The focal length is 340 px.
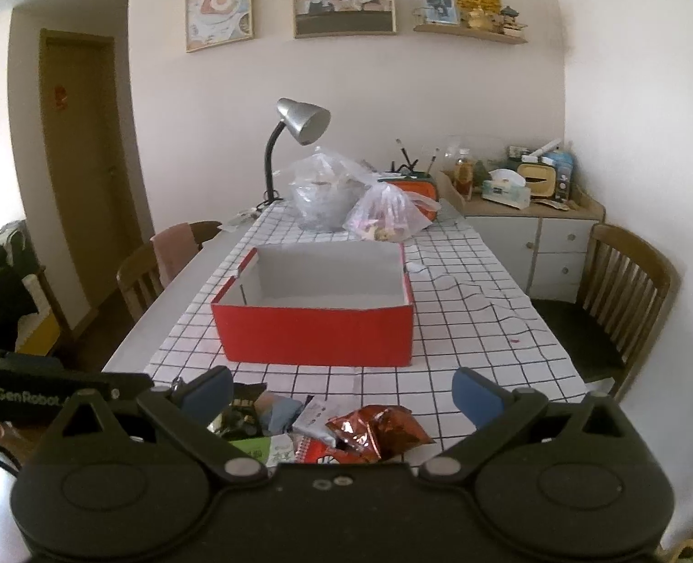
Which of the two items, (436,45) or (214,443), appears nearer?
(214,443)

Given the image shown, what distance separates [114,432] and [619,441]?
112 mm

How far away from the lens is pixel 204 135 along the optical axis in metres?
1.20

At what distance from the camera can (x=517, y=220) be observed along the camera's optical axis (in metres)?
1.02

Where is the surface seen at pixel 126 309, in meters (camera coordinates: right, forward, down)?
(-1.623, 2.124, 0.195)

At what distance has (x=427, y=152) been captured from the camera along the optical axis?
124.1cm

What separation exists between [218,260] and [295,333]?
1.666ft

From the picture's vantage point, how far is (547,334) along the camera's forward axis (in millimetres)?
499

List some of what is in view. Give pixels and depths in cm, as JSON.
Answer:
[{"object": "wall pictures", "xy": [344, 7], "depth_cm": 95.5}]

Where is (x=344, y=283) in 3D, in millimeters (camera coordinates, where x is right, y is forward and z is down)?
(-4, 645, 4)

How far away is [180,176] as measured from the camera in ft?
4.20

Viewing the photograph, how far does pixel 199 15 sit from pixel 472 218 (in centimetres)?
130.6

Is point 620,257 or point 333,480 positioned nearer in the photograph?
point 333,480

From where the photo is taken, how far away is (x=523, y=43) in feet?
3.28

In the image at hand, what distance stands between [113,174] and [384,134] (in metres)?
2.38

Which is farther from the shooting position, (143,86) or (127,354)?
(143,86)

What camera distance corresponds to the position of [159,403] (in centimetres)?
7.4

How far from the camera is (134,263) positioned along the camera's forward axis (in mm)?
883
